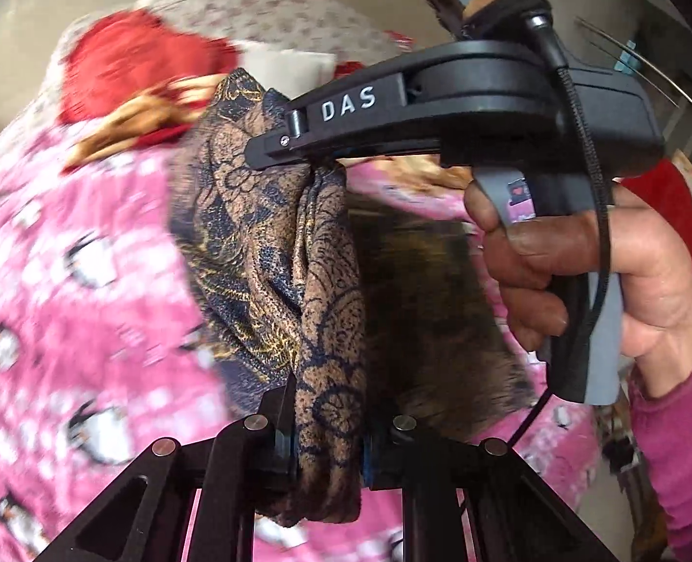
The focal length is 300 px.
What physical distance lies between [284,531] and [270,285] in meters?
0.163

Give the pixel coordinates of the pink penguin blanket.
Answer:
(53, 278)

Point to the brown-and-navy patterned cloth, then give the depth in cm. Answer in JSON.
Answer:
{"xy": [278, 249], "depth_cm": 11.4}

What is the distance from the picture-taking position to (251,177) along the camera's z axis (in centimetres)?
12.6

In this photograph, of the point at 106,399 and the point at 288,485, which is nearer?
the point at 288,485

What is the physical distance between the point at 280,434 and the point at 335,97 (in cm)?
10.0

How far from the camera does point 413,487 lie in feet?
0.185

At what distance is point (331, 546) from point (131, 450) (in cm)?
15.0

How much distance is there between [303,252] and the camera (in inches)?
4.51

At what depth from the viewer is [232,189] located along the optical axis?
129 millimetres

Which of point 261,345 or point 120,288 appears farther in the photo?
point 120,288

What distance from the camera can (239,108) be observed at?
0.451 feet

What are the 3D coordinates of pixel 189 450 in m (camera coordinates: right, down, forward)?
(-0.044, 0.048, 0.067)

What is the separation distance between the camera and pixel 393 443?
7.6 centimetres

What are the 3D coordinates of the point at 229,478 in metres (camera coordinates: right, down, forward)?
(-0.026, 0.045, 0.054)

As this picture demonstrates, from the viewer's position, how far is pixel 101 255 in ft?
0.622

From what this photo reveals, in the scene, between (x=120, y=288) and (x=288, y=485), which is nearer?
(x=288, y=485)

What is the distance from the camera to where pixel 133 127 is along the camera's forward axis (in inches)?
9.56
